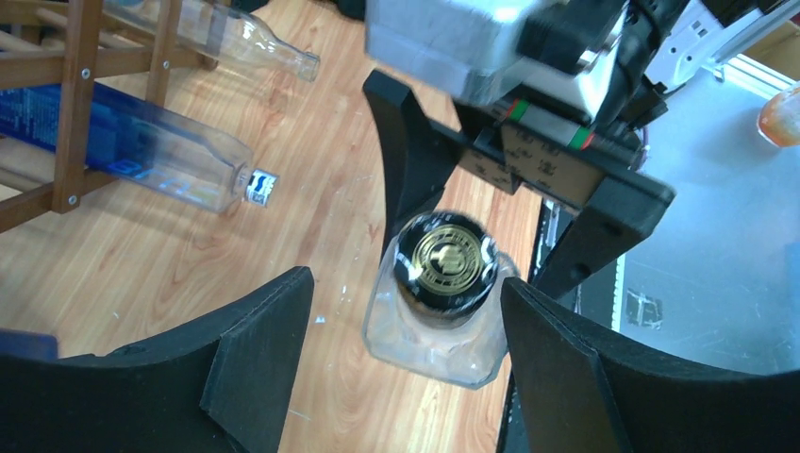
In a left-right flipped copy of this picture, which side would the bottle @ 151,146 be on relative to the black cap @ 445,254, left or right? Right
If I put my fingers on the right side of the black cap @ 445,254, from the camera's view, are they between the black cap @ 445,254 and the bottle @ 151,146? No
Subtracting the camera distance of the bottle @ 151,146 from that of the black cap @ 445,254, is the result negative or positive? Negative
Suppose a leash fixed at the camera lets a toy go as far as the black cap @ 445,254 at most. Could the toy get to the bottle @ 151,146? No
